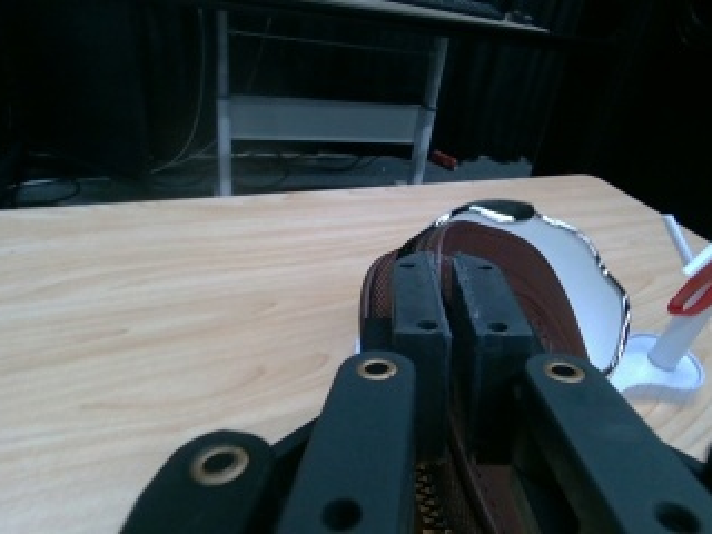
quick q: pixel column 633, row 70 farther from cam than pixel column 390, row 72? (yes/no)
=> no
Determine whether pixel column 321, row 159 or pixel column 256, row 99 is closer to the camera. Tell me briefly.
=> It looks like pixel column 256, row 99 is nearer.
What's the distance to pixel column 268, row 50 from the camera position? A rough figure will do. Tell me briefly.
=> About 1.7 metres from the camera.
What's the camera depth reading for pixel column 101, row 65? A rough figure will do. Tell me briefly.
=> Looks like 1.4 metres.
